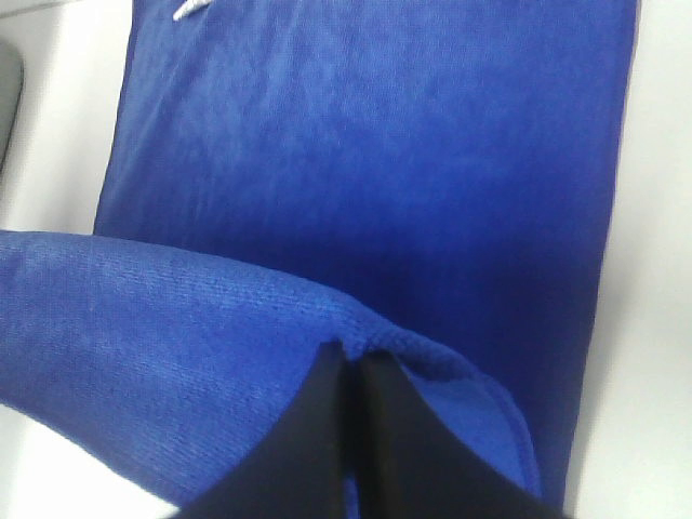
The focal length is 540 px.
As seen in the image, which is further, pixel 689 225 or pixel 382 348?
pixel 689 225

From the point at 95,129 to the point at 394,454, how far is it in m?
0.373

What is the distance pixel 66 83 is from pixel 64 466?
0.269 meters

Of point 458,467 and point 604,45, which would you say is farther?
point 604,45

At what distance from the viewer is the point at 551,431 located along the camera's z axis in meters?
0.201

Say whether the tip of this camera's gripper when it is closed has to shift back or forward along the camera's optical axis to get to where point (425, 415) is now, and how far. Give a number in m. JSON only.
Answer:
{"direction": "back", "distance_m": 0.035}

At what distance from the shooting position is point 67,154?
39.1 centimetres

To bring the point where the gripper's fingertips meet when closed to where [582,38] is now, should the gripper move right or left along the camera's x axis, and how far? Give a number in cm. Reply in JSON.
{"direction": "right", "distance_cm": 9.2}

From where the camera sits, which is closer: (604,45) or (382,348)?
(382,348)

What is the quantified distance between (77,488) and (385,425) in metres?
0.346

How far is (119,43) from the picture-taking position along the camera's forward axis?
379mm

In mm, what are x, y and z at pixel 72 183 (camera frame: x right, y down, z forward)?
(-192, -41, 384)

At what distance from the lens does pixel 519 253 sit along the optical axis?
21.3 cm

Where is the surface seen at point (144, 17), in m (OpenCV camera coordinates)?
(-0.134, -0.148, 0.361)

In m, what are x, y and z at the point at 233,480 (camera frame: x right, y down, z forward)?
(-0.014, 0.030, 0.069)

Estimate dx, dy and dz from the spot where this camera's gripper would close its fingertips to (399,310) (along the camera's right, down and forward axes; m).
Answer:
(0.023, -0.001, 0.111)

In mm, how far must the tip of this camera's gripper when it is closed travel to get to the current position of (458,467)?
51

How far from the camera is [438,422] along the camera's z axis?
84mm

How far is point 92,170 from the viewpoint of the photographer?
379mm

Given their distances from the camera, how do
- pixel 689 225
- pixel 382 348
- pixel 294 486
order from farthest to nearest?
1. pixel 689 225
2. pixel 382 348
3. pixel 294 486

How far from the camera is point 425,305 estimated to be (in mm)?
227

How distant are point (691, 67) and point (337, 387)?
185 millimetres

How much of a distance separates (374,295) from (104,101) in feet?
0.856

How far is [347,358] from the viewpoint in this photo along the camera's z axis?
107 millimetres

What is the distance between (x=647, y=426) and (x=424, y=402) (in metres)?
0.148

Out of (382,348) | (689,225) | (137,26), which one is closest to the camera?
(382,348)

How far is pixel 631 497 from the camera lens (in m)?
0.197
